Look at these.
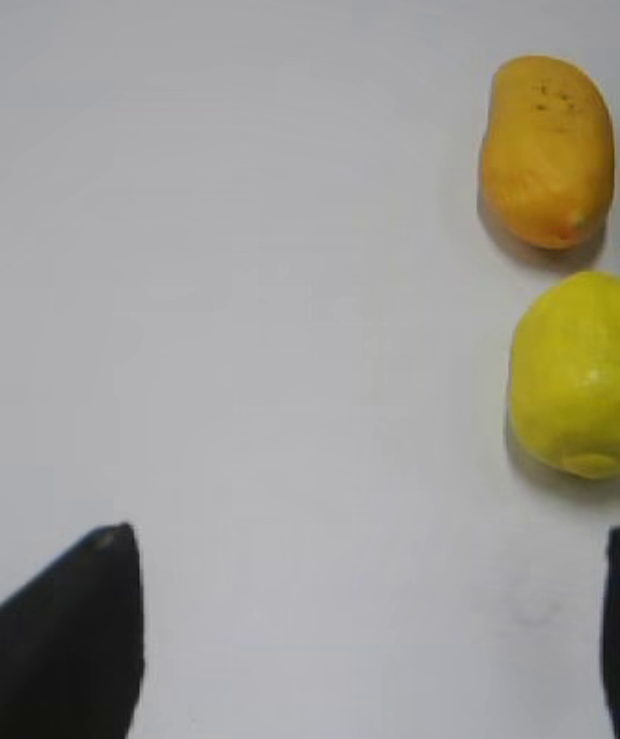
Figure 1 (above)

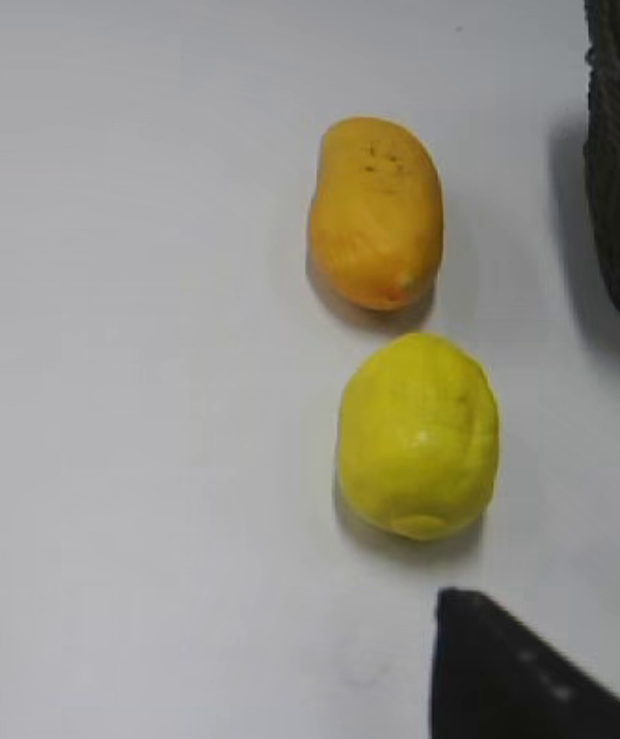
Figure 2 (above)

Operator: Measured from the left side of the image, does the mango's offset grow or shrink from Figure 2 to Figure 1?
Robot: grow
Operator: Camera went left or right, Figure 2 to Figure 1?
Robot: left
